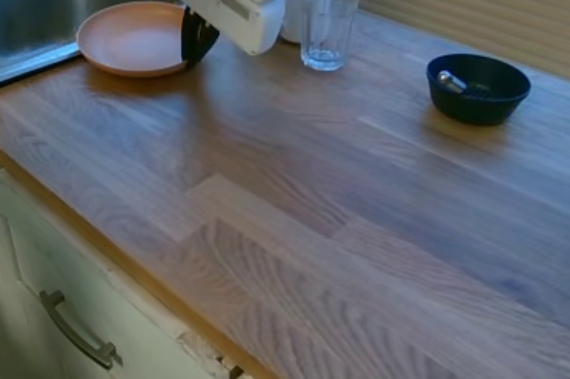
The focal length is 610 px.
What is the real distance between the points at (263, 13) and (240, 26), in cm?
4.8
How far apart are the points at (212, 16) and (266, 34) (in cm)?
8.2
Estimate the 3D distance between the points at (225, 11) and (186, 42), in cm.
9.8
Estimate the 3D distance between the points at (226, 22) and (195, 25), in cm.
6.2
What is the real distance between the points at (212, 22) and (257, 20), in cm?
7.6
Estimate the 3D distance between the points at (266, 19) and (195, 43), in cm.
14.0
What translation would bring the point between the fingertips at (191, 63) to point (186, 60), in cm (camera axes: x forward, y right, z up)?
-1.3, -0.6, 0.3
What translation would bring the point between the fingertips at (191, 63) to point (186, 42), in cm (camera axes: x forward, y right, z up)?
-3.0, -0.5, 2.6
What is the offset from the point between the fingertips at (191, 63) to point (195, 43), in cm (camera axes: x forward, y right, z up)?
-4.1, 0.8, 2.3
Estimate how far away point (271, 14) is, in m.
0.692
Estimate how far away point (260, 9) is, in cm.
68.5
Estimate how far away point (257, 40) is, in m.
0.711
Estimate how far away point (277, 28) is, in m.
0.716
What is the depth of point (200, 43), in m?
0.793
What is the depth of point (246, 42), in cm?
72.8
